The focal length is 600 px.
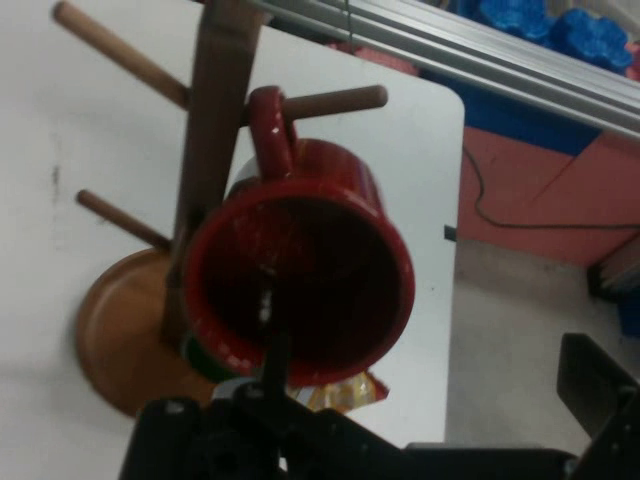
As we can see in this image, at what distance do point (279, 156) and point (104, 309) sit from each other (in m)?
0.279

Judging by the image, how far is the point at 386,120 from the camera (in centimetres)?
67.4

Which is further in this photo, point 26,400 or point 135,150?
point 135,150

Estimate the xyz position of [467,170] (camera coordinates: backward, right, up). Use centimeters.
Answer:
(-116.7, 28.3, 13.3)

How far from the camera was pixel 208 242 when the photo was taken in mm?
252

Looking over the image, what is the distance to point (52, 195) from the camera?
52.2 centimetres

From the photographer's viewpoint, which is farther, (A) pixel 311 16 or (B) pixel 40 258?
(A) pixel 311 16

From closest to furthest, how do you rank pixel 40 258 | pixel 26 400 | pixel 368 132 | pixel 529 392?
pixel 26 400
pixel 40 258
pixel 368 132
pixel 529 392

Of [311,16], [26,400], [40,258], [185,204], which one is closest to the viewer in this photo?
[185,204]

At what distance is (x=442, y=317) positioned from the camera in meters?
0.559

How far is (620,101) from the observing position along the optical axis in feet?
3.015

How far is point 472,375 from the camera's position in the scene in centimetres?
117.3

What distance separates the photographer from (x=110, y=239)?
0.515 meters

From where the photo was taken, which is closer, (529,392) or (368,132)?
(368,132)

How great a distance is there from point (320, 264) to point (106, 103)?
35.1cm

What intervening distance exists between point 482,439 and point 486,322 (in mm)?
240

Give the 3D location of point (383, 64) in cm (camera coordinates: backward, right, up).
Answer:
(-103.6, 10.7, 29.9)

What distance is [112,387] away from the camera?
445 millimetres

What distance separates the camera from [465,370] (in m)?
1.176

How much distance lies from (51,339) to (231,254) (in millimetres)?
217

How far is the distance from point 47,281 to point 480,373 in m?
0.904

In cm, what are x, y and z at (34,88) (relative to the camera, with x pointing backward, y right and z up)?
(-57.1, -26.7, 14.1)

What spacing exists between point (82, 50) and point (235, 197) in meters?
0.450
